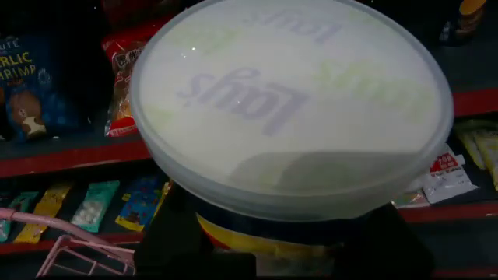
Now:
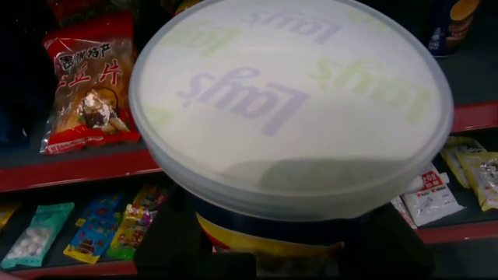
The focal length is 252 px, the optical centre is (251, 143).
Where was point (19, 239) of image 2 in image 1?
[78, 210]
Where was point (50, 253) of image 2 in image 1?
[104, 222]
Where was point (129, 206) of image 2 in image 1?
[166, 184]
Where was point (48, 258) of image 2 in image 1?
[103, 226]
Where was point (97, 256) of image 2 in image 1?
[143, 225]
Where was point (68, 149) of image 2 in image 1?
[126, 133]
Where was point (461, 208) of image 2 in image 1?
[475, 187]
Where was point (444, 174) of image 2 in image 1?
[460, 156]
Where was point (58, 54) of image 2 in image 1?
[114, 53]
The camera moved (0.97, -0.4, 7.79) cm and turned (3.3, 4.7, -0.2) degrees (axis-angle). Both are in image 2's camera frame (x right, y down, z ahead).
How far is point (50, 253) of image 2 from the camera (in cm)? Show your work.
Same point in image 1: (104, 222)
Lens distortion: small
With the camera's turn undone = (104, 222) rotated by (-3.3, -4.7, 0.2) degrees = (71, 243)
Parallax in x = 71 - 50 = 21 px
Pixels from centre = 71 - 251 = -180 px
Depth = (focal length × move right - pixels from centre × move ahead) / parallax = (252 × 0.97 - (-180) × 7.79) / 21 = (244.44 - (-1402.2)) / 21 = 1646.64 / 21 = 78.4 cm
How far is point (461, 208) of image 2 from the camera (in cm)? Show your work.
Same point in image 1: (475, 187)
Lens distortion: small
With the camera's turn undone = (475, 187) rotated by (-3.3, -4.7, 0.2) degrees = (442, 199)
Parallax in x = 442 - 461 = -19 px
Pixels from centre = 442 - 251 = 191 px
Depth = (focal length × move right - pixels from centre × move ahead) / parallax = (252 × 0.97 - 191 × 7.79) / (-19) = (244.44 - 1487.89) / (-19) = -1243.45 / (-19) = 65.4 cm
